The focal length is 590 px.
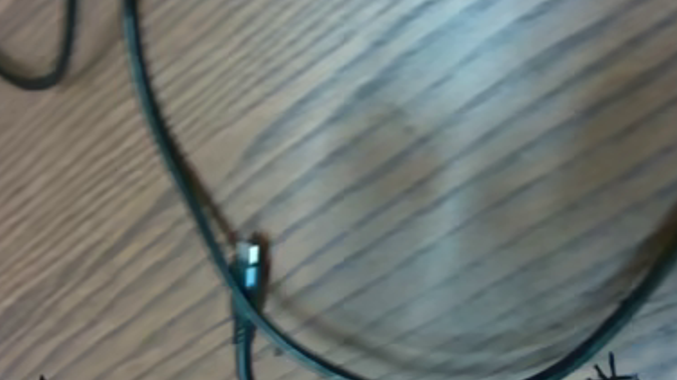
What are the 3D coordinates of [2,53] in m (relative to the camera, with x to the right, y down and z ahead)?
(-0.128, -0.052, 0.223)

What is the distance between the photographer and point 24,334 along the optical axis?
255 millimetres

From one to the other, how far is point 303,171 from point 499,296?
0.244ft

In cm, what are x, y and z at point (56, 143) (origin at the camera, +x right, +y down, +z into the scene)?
(-10.8, -1.8, 22.4)

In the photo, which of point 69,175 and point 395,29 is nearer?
point 395,29

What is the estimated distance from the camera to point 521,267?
178 millimetres

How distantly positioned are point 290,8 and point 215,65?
3.3cm

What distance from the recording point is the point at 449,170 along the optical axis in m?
0.179

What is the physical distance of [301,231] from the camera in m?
0.199

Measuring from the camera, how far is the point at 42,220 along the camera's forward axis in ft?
0.774

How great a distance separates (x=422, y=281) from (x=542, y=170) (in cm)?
5.2

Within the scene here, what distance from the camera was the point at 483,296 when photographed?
18.4cm

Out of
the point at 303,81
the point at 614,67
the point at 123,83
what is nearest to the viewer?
the point at 614,67

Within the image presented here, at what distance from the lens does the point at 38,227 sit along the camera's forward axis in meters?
0.238

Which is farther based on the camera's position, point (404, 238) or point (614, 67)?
point (404, 238)

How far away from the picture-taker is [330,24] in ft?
0.591

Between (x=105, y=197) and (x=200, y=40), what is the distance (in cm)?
7.3

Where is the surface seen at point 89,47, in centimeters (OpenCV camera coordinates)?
(-8.9, -5.1, 21.0)

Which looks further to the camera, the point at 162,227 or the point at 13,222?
the point at 13,222

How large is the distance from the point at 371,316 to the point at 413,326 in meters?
0.014

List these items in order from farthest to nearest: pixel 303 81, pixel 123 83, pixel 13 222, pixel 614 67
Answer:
pixel 13 222
pixel 123 83
pixel 303 81
pixel 614 67

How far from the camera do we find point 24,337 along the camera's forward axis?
0.837 feet

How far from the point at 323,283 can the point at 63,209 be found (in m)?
0.111
